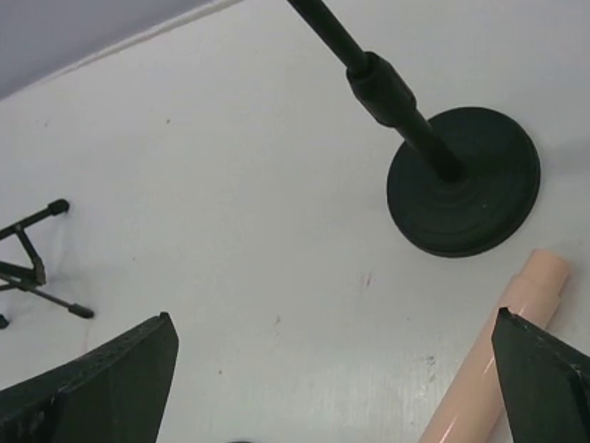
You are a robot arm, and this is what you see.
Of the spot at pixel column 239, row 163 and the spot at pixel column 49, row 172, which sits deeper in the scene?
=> The spot at pixel column 49, row 172.
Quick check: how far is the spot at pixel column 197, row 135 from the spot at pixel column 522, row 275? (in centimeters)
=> 37.0 cm.
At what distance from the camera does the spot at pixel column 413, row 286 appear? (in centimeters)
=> 39.1 cm.
